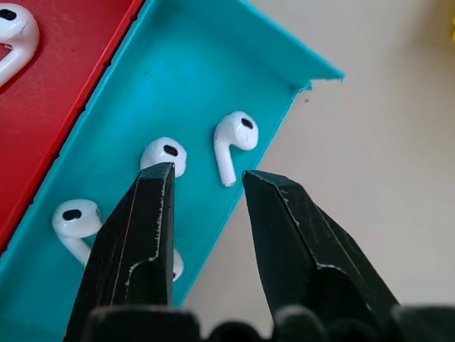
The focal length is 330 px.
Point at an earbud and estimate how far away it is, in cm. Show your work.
Location: (9, 25)
Edges: (8, 79), (10, 3)
Size in the image = √((10 − 8)² + (79 − 3)²) = 76 px
Real size ≈ 2.9 cm
Distance from the camera = focal length × real size / size in the image = 330 × 2.9 / 76 = 12.6 cm
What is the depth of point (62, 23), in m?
0.141
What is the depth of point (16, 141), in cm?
13.9
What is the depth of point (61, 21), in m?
0.141
